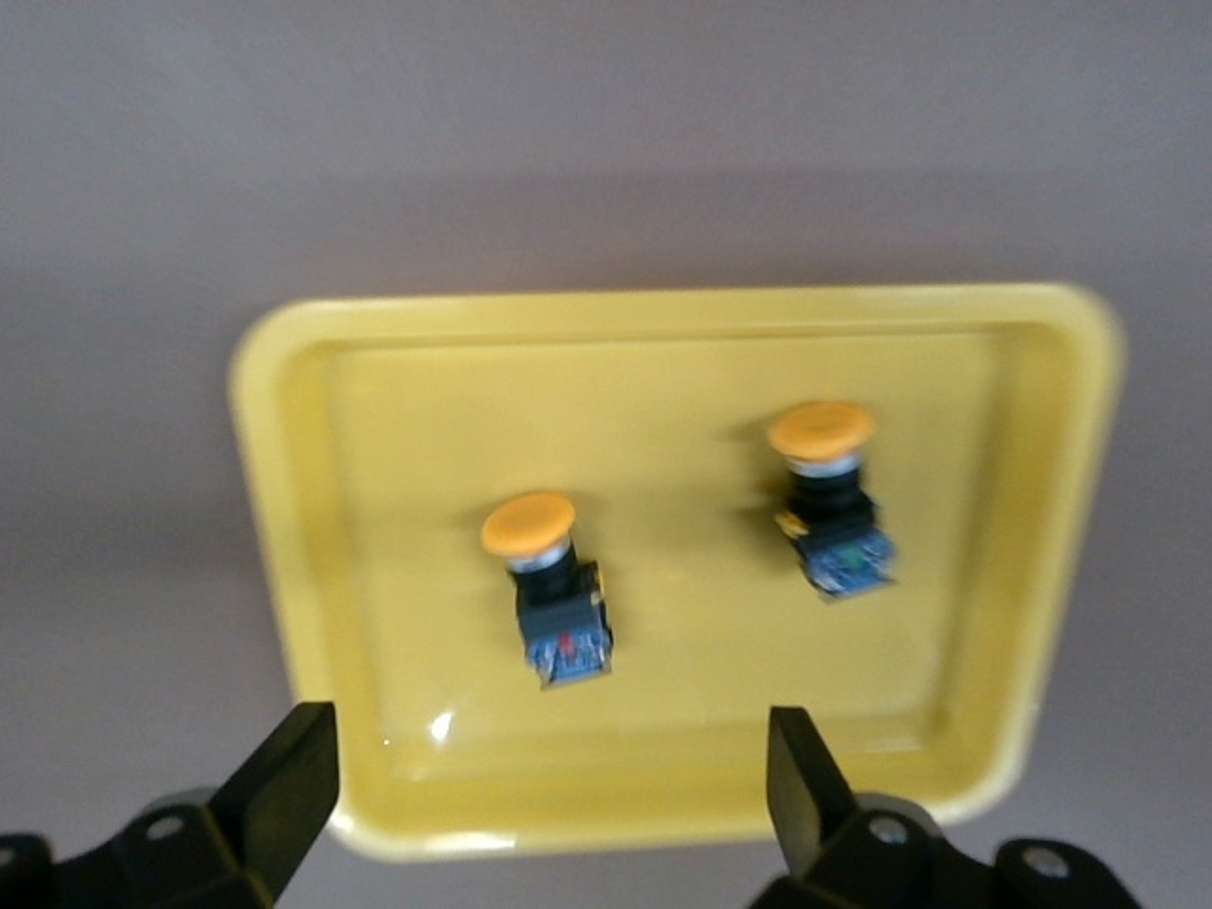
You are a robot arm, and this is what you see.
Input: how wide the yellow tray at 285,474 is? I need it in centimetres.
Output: Around 34.2cm
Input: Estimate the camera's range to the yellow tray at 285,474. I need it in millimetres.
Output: Around 286mm
